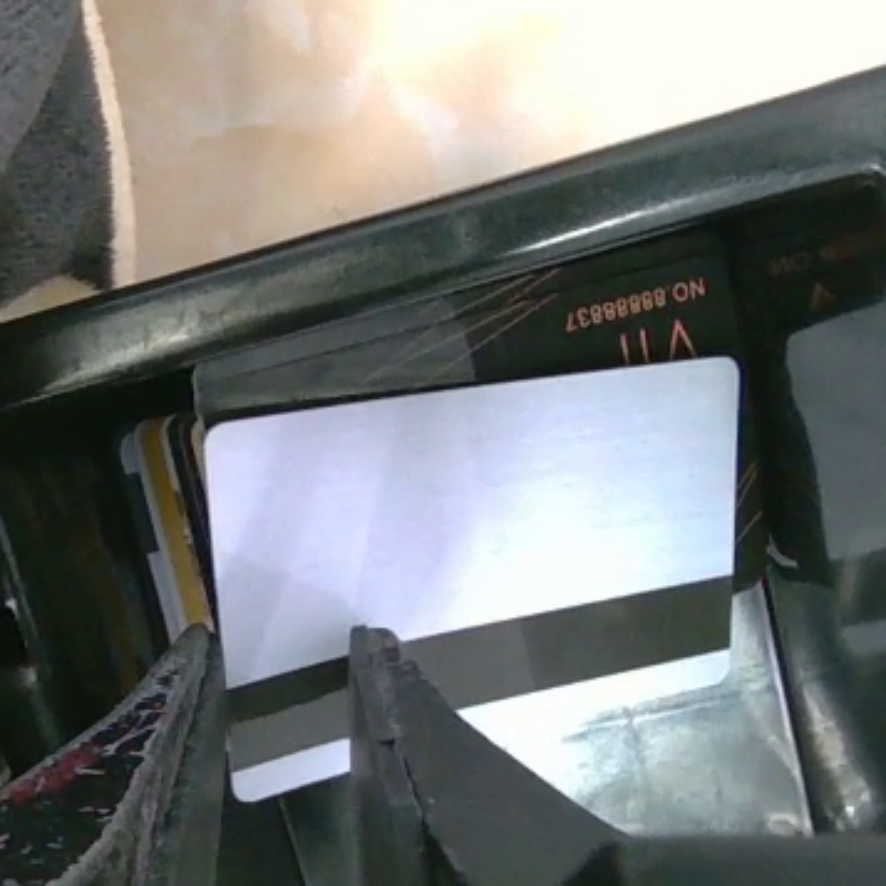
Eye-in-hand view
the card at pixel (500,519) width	5.0 centimeters.
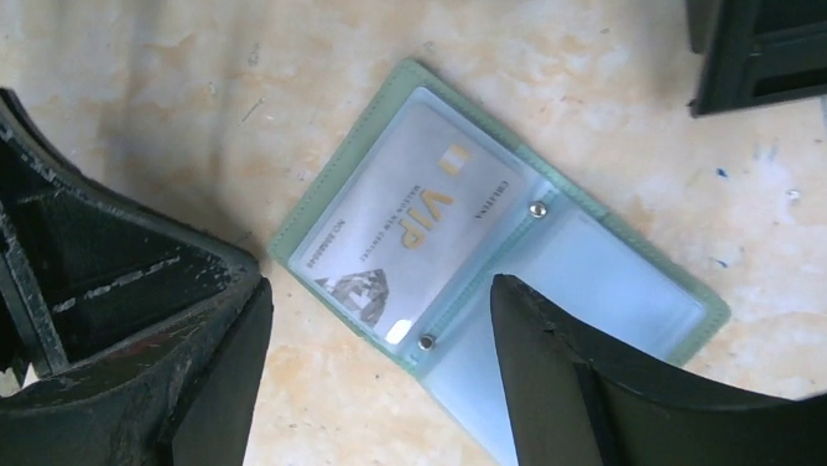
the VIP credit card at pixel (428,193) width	5.9 centimeters.
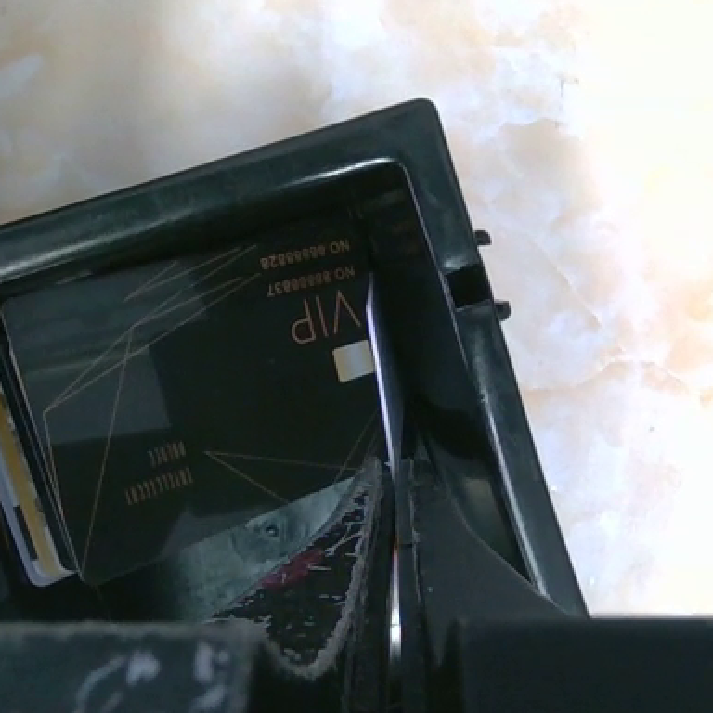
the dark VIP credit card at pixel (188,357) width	6.8 centimeters.
